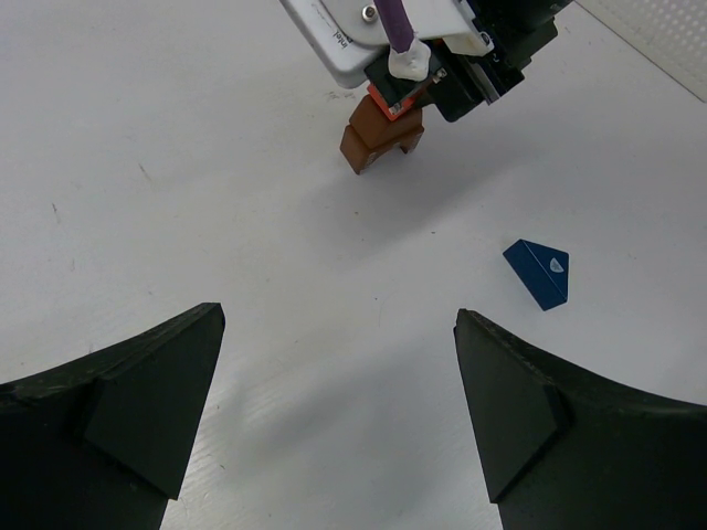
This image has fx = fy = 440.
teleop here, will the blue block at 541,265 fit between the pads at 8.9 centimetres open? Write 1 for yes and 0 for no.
1
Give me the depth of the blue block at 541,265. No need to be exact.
32 centimetres
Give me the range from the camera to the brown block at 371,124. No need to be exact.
32 centimetres
